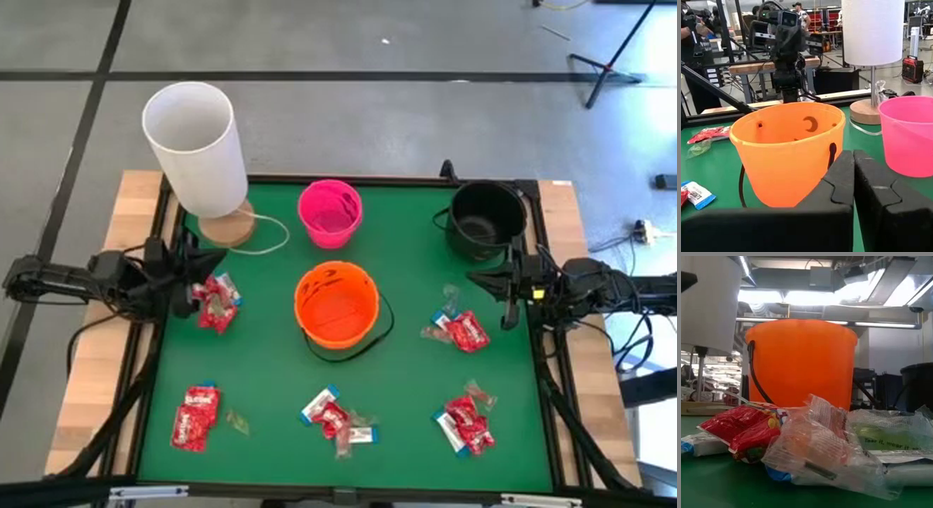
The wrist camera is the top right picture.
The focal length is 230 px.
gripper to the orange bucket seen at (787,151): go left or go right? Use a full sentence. Relative to the gripper, the orange bucket seen at (787,151) is on the left.
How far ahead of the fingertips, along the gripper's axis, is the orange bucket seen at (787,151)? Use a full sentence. In the gripper's forward direction, the gap from the tips to the orange bucket seen at (787,151) measures 15.8 cm.
